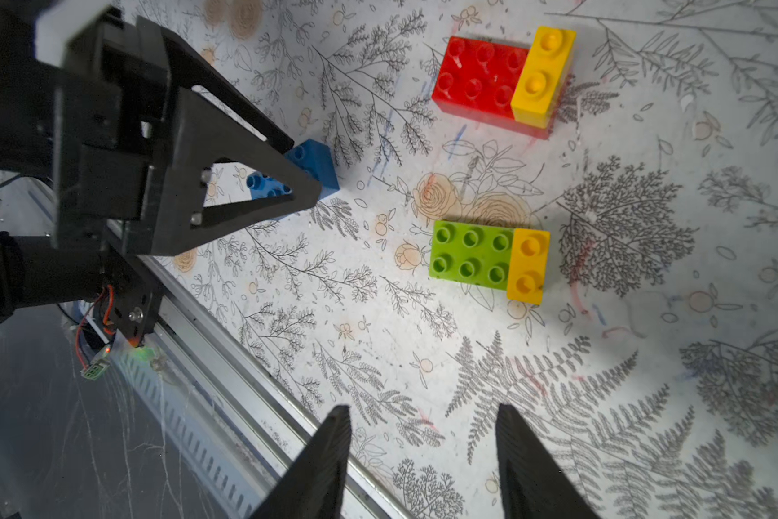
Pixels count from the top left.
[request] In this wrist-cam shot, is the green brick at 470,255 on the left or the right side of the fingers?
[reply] right
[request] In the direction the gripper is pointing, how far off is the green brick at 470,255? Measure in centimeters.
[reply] 8.8 cm
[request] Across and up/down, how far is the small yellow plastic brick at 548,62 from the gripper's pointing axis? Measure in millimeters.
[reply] 51 mm right / 96 mm up
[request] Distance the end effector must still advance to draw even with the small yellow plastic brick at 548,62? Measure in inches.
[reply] 3.3 in
